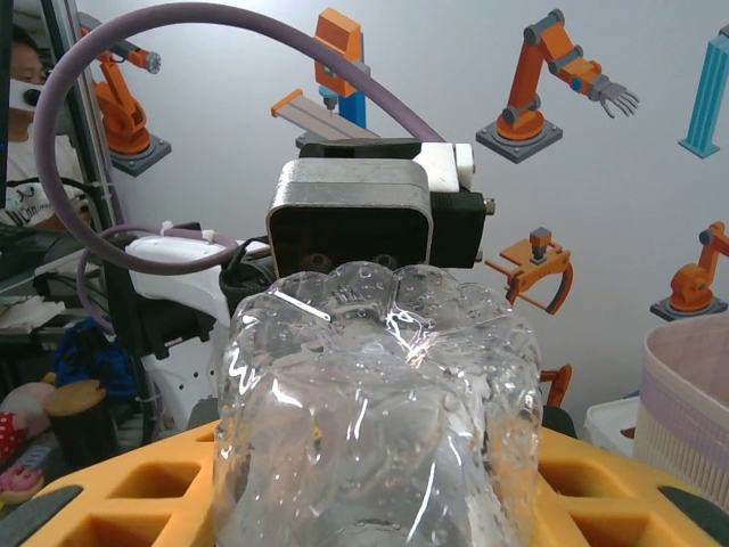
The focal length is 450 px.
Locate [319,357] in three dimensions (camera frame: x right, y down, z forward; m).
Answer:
(-0.007, 0.013, 0.070)

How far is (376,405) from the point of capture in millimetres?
59

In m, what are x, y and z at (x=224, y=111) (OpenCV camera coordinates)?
(-0.202, -0.231, 0.640)

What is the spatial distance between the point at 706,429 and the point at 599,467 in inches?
17.24

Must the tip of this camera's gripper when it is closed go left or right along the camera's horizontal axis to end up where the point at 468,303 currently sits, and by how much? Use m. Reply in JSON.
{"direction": "right", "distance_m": 0.018}

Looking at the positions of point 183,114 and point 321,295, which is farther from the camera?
point 183,114

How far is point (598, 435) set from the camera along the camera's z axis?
675 millimetres

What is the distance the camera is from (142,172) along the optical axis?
658mm

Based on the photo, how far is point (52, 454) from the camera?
0.714 meters

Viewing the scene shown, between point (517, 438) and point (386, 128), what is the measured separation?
633 mm

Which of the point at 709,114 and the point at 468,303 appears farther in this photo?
the point at 709,114

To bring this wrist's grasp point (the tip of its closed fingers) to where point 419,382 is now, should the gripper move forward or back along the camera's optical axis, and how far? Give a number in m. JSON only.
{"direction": "back", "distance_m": 0.030}

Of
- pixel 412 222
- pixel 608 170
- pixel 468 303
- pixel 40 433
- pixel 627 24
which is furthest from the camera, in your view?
pixel 40 433

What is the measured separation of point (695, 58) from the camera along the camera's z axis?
0.611 metres

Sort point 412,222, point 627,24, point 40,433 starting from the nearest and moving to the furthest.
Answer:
point 412,222
point 627,24
point 40,433

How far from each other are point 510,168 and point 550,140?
0.221 ft

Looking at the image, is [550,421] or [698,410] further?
[698,410]

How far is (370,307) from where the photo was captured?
0.265ft

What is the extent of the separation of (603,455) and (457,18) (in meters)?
0.652

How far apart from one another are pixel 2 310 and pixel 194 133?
545mm

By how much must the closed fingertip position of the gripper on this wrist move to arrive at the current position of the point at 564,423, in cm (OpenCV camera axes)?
(5.7, 0.9, 3.5)

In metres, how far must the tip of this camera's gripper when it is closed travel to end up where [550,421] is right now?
0.063

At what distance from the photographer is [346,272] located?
0.088m

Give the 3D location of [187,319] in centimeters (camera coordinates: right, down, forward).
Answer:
(-18.1, 4.8, 45.5)

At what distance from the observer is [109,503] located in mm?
61

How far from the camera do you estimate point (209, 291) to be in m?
0.325

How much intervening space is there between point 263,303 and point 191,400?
1.386 ft
